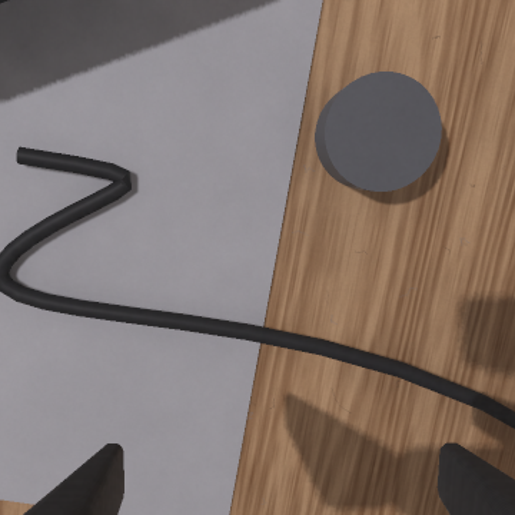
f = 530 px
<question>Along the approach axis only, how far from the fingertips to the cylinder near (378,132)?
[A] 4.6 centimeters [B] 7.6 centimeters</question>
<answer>[B] 7.6 centimeters</answer>
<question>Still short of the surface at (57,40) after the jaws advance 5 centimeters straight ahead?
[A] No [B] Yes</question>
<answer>[B] Yes</answer>
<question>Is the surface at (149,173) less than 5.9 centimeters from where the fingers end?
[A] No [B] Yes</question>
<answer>[A] No</answer>
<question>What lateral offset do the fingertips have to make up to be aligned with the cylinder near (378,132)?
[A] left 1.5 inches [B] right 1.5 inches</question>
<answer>[B] right 1.5 inches</answer>
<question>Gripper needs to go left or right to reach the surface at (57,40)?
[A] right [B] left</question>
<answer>[B] left</answer>
